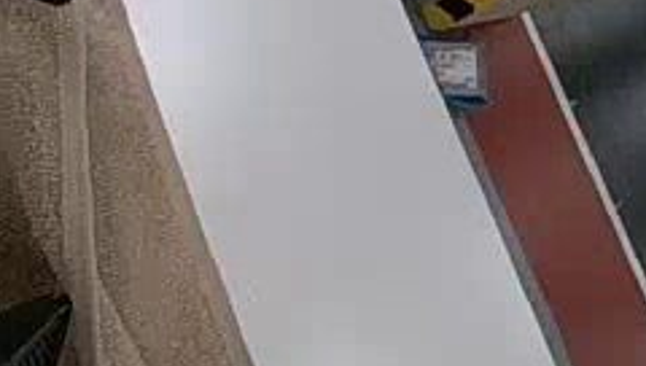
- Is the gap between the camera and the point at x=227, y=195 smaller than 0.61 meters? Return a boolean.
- true
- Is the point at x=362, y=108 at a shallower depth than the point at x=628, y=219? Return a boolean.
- true
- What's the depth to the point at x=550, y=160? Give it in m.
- approximately 2.437 meters
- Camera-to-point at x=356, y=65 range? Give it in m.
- approximately 0.346 meters
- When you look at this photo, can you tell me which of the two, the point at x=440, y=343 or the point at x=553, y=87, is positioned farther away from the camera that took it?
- the point at x=553, y=87
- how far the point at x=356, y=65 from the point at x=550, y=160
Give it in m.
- approximately 2.284 meters
